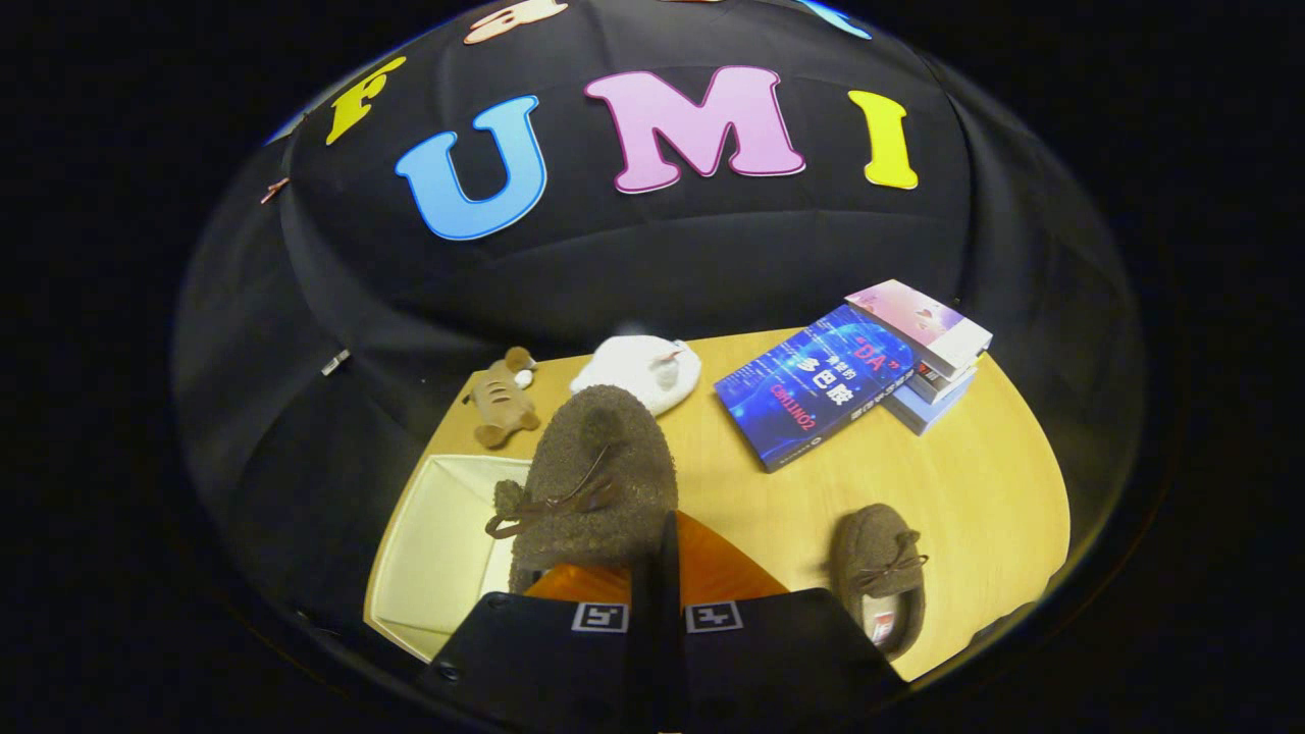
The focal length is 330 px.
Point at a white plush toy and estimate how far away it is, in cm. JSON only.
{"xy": [649, 365], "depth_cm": 45.2}
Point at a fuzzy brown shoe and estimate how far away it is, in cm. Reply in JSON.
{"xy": [877, 562], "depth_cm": 21.8}
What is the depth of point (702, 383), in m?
0.560
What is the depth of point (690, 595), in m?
0.074
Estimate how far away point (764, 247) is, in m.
0.583
